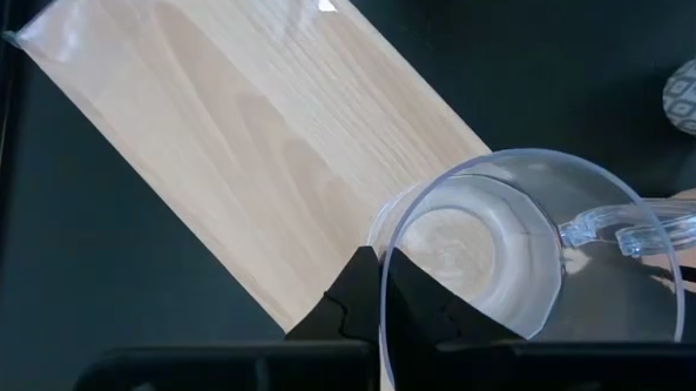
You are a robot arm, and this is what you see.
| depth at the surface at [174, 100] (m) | 0.271 |
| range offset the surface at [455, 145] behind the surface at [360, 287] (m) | 0.198 |
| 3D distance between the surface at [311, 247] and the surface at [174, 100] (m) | 0.144 |
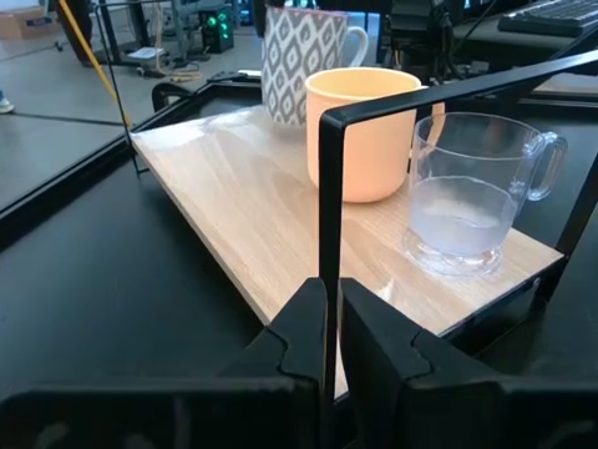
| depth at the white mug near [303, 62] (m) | 0.384 |
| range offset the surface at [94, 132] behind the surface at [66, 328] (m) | 2.782 |
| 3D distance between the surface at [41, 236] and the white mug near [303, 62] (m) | 0.313 |
